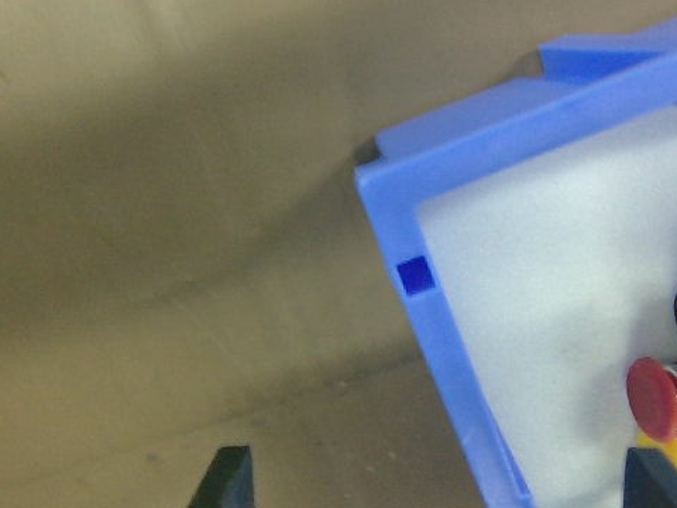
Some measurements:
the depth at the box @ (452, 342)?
roughly 20.5 cm
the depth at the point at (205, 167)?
roughly 30.1 cm
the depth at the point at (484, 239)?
roughly 30.0 cm
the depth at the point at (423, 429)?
roughly 34.4 cm
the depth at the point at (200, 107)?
roughly 29.3 cm
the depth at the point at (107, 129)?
roughly 29.5 cm
